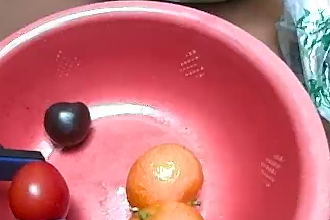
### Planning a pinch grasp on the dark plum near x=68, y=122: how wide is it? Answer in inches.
1.1 inches.

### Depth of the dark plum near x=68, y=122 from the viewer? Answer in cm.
17.3 centimeters.

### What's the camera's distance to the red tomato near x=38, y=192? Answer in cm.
12.9 centimeters.

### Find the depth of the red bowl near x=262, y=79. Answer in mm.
150 millimeters.

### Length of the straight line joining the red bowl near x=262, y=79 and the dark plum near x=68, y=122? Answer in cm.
10.9 centimeters.

